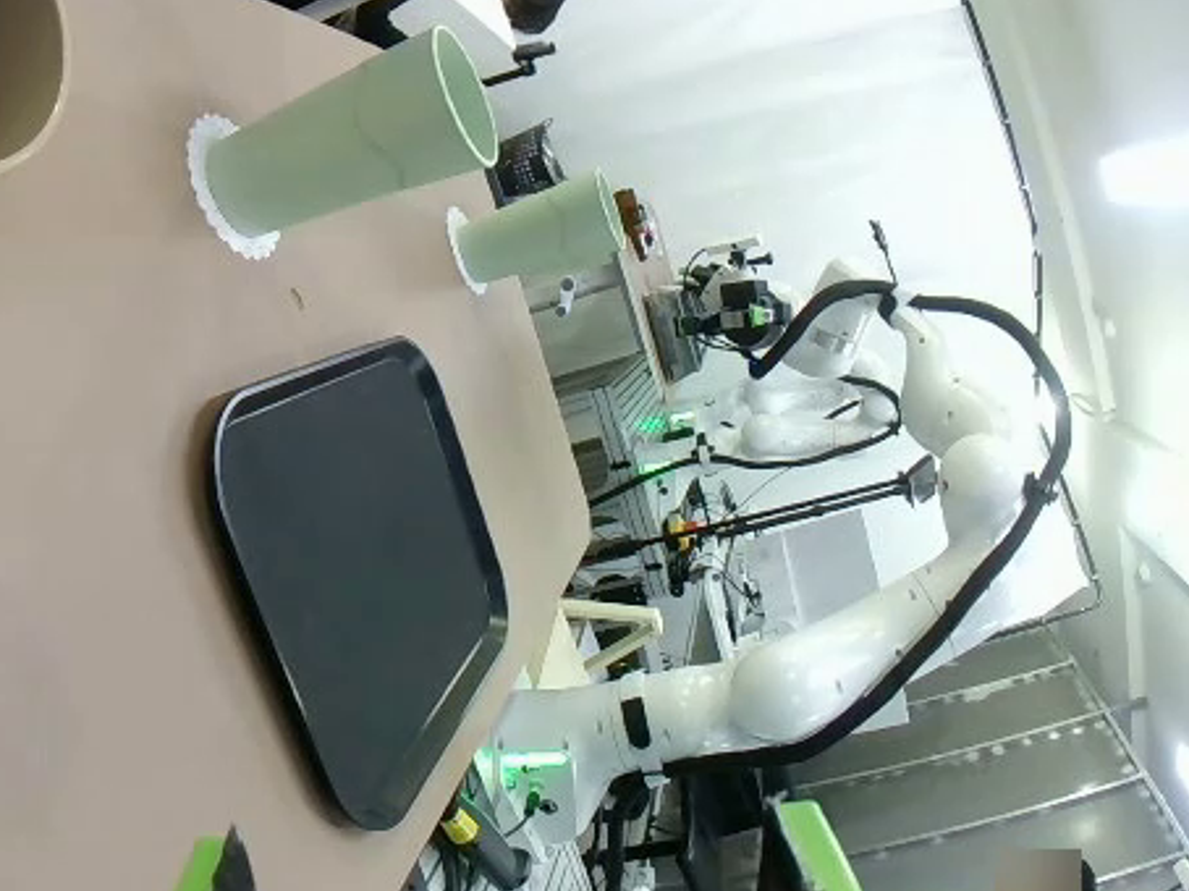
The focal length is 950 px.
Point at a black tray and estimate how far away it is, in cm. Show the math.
Pixel: (352, 522)
Opposite edges: (300, 369), (432, 767)
Apparent size = sqrt((432 - 300)^2 + (767 - 369)^2) = 419 px
Real size: about 26.6 cm
Distance from the camera = focal length * real size / apparent size = 950 * 26.6 / 419 = 60.3 cm
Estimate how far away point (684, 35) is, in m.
2.735
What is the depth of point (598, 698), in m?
1.071
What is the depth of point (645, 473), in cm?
246.9
